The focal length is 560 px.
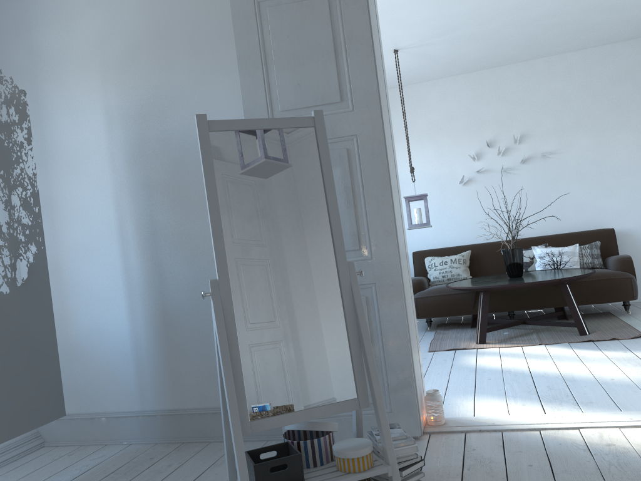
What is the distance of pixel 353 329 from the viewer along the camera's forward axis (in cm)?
206

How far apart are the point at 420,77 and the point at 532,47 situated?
4.03ft

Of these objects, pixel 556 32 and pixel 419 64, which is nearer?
pixel 556 32

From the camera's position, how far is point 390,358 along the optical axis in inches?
105

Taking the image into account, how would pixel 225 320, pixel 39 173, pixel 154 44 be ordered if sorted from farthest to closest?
1. pixel 39 173
2. pixel 154 44
3. pixel 225 320

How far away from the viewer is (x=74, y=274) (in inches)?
129

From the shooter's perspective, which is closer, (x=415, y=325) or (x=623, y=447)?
(x=623, y=447)

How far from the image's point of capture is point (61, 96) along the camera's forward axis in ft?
10.7

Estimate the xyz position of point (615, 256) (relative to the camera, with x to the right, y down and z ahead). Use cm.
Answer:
(293, 6, 551)

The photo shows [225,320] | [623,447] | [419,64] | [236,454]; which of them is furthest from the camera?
[419,64]

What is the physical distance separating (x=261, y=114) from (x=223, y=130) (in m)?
0.74

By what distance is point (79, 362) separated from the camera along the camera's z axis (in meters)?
3.28

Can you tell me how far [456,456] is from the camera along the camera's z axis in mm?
2403

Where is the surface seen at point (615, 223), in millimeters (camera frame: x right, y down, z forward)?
(3210, -292, 6050)

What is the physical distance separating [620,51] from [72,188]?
571 centimetres

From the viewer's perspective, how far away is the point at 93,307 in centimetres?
324

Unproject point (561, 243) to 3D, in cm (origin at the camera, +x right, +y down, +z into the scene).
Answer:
(259, -7, 597)

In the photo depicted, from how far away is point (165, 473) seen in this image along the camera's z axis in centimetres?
263

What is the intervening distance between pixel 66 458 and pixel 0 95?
1.94 meters

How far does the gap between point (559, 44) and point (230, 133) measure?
16.6 ft

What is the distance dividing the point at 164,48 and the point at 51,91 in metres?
0.78

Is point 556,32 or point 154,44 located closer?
point 154,44

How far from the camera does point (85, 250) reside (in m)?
3.25
